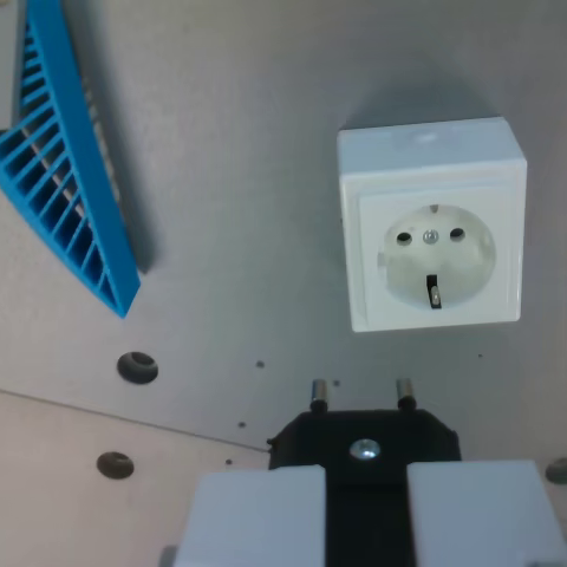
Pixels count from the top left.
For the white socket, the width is 6.0 centimetres.
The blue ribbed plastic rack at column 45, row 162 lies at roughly 25.2 centimetres from the camera.
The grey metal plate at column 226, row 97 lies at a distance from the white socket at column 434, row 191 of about 9.0 centimetres.
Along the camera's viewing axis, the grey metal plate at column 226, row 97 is 26.6 centimetres out.
